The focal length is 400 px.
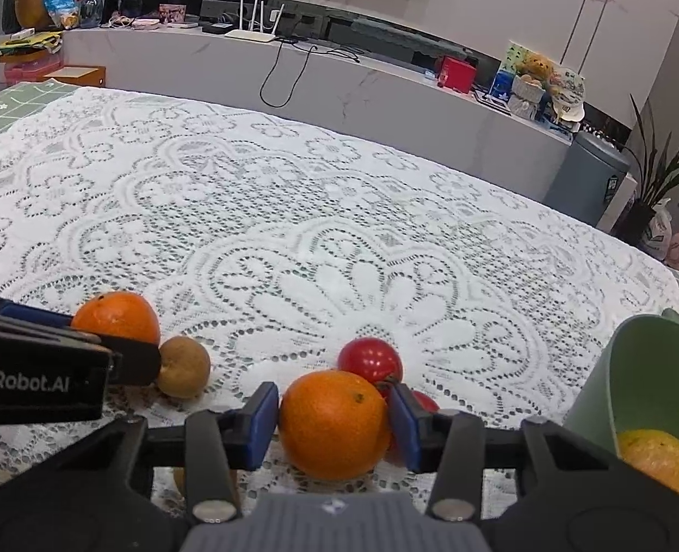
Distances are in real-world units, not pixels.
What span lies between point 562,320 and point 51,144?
1.649 feet

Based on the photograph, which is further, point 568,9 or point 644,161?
point 644,161

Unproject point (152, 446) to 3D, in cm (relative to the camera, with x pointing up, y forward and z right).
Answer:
(-3.9, 8.1, -4.3)

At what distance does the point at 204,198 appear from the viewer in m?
0.302

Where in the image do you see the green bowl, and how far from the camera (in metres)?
(668,366), 0.185 metres

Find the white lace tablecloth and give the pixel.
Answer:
[286,234]

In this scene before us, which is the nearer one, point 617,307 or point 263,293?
point 263,293

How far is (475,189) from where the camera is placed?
446mm

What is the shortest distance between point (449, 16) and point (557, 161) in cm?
77.5

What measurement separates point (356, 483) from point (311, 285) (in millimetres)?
128

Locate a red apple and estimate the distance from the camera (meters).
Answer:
(370, 360), 0.184 meters

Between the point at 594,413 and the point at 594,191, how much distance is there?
59.44 inches

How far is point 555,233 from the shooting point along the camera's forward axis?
0.419 m

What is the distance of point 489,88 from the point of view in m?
1.627

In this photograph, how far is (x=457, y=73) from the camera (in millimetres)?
1497

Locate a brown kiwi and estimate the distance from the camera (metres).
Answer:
(183, 367), 0.166 metres

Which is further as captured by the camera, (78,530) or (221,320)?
(221,320)

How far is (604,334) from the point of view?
294mm

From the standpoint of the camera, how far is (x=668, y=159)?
4.735 feet

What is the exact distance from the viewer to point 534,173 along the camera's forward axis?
155.3 centimetres

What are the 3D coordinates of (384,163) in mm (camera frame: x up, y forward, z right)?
(123, 430, 49)
